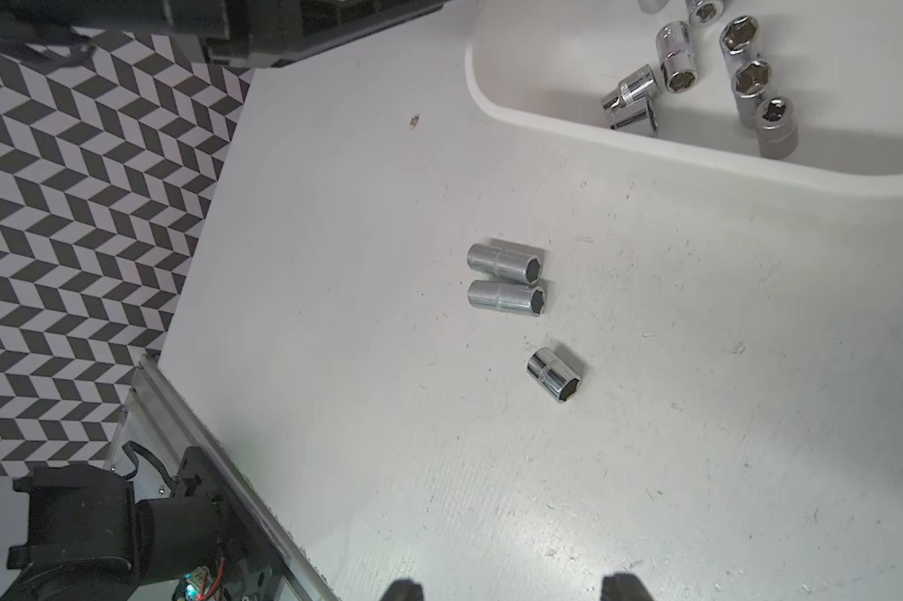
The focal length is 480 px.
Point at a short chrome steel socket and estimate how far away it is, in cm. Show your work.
Location: (670, 41)
Edge pixels: (669, 24), (683, 90)
Size in the image = √((683 - 669)² + (90 - 24)²) = 67 px
True size ≈ 3.2 cm
Distance = focal length × true size / size in the image = 480 × 3.2 / 67 = 22.9 cm
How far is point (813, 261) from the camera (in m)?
0.20
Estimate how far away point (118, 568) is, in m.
0.33
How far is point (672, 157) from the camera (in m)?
0.17
